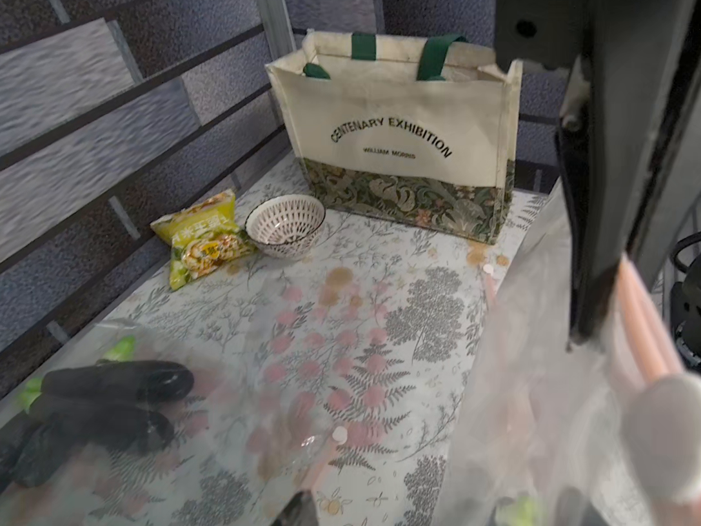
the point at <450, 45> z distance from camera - 60.3 cm.
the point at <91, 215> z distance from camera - 66.7 cm.
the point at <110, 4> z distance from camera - 63.1 cm.
